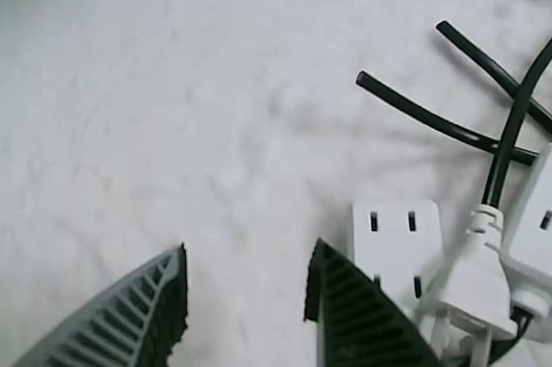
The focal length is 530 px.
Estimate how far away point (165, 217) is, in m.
0.194
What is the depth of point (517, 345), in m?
0.146
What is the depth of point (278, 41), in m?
0.217
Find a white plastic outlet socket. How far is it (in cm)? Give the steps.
Position in the image: (546, 234)
Edge pixels: (545, 149), (545, 316)
Size in pixels = 316 - 149 = 167 px
Real size: about 4.9 cm
Distance = focal length * real size / size in pixels = 530 * 4.9 / 167 = 15.6 cm
